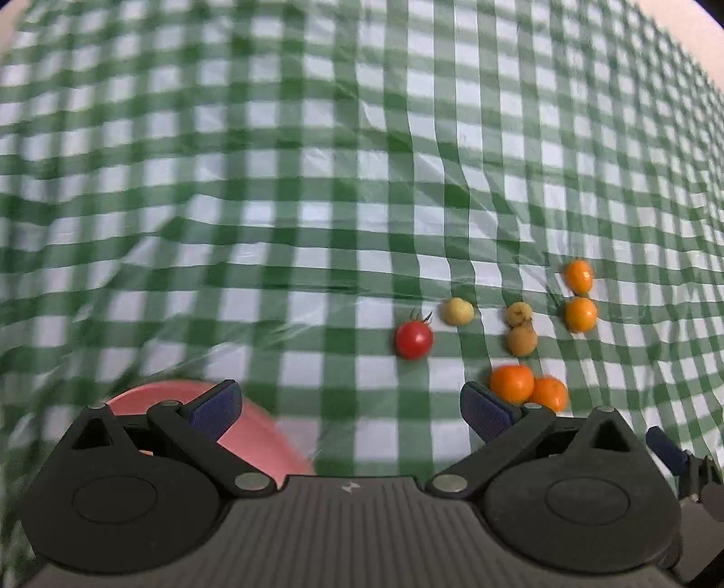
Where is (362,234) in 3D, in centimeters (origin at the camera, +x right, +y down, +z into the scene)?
(1.1, -7.2, 35.4)

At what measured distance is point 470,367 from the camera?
28.5 centimetres

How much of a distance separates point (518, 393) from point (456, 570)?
250mm

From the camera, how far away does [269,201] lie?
354 mm

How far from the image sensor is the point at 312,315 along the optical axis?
29.7 cm

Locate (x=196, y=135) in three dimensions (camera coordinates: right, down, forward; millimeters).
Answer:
(-179, -190, 323)

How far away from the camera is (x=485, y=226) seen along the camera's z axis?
1.146 feet

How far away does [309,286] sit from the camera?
31.0 cm

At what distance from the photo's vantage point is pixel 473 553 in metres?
0.04

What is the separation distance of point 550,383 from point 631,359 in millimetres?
178

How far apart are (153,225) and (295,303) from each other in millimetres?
185

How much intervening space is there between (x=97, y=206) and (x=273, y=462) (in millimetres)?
332

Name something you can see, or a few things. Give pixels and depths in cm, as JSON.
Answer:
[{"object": "green-checked tablecloth", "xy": [317, 204], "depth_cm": 35.6}]

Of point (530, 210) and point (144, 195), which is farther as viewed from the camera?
point (530, 210)

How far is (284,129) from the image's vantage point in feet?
1.09

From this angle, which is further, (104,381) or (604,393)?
(604,393)

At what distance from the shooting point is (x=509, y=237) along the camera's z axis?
34.8 cm
